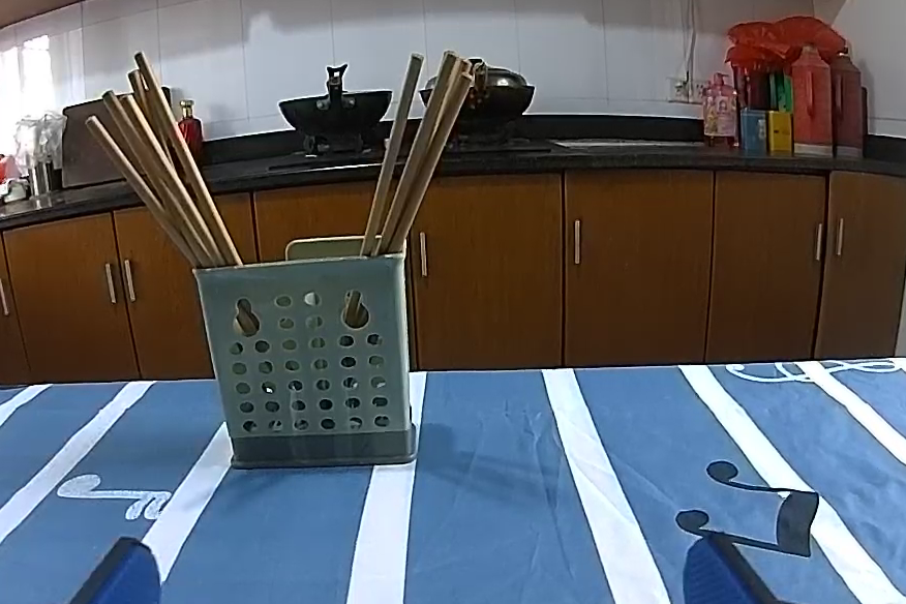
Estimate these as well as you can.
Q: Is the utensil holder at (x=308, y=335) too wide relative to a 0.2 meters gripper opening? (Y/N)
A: N
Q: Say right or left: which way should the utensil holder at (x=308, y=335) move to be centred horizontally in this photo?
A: right
